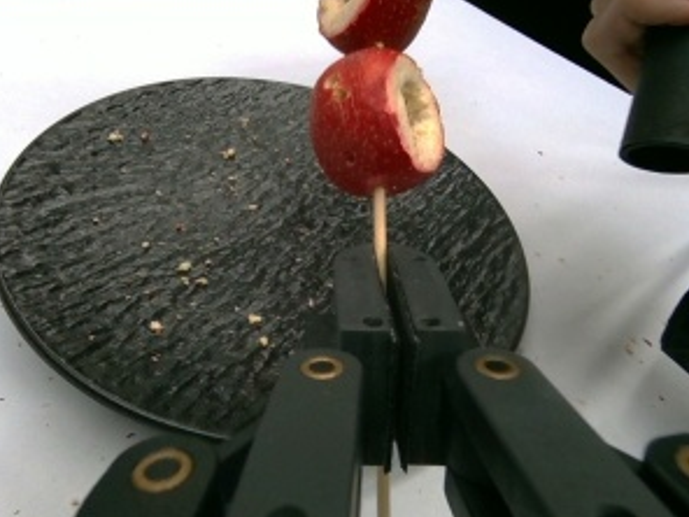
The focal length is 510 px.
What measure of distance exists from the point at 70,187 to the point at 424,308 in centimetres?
16.7

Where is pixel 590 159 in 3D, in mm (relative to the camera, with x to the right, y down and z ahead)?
(168, -68, 350)

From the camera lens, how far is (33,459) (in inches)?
5.46

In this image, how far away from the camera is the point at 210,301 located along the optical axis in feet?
0.587

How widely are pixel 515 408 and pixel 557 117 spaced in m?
0.376

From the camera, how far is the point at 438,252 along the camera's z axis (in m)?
0.222

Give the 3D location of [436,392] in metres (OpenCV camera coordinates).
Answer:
(0.014, 0.021, 0.078)

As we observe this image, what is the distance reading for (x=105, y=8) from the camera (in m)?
0.346

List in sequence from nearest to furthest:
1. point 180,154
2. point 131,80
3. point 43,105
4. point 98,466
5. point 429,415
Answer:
point 429,415
point 98,466
point 180,154
point 43,105
point 131,80

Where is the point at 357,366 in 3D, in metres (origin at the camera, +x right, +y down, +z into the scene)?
(0.002, 0.015, 0.072)

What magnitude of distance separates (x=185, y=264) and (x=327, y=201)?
0.077m

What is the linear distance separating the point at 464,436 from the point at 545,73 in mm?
451

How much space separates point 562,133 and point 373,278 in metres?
0.330

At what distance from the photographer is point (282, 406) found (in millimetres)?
63

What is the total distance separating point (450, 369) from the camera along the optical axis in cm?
7.5

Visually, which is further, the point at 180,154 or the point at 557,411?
the point at 180,154

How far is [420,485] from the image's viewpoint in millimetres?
160

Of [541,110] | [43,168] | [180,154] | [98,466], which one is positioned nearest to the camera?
[98,466]

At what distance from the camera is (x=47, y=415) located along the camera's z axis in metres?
0.148

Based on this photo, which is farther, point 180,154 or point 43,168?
point 180,154

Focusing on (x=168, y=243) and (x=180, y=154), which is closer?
(x=168, y=243)

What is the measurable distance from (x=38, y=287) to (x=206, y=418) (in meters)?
0.070

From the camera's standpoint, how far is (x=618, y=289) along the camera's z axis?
255mm
